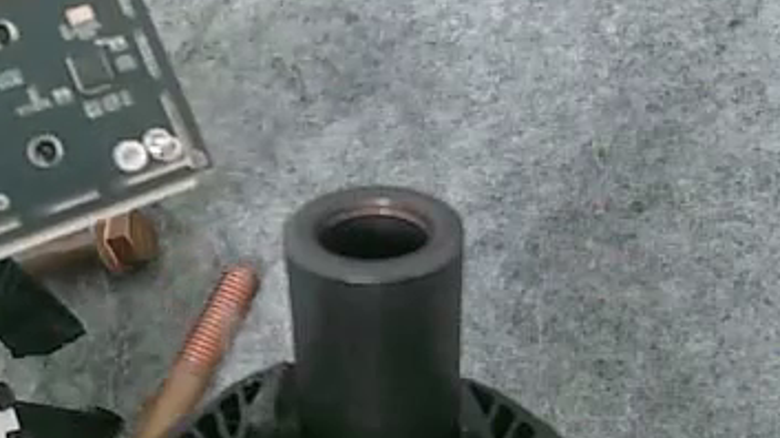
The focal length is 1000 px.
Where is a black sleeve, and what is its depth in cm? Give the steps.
Pixel: (372, 337)
Opposite edges: (294, 357), (460, 357)
Apparent span = 460 − 294 = 166 px
Physical span ≈ 2.0 cm
Depth = focal length × physical span ÷ apparent span = 1000 × 2.0 ÷ 166 = 12.0 cm
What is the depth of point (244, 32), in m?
0.284
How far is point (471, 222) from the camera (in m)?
0.247
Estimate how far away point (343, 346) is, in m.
0.112
